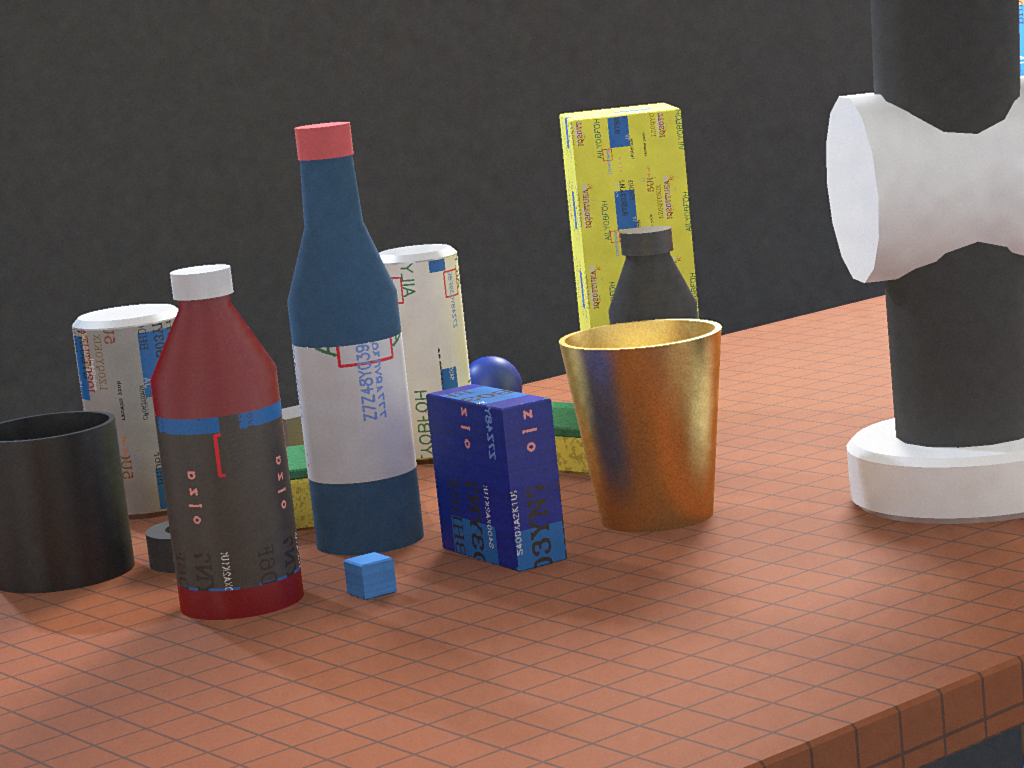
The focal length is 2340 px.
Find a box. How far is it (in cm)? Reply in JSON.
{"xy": [497, 476], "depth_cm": 120.0}
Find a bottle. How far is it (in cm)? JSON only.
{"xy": [223, 457], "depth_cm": 115.2}
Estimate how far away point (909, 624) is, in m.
1.044
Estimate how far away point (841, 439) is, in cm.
142.9
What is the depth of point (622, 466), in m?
1.246
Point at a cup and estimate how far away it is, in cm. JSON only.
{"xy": [648, 419], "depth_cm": 123.4}
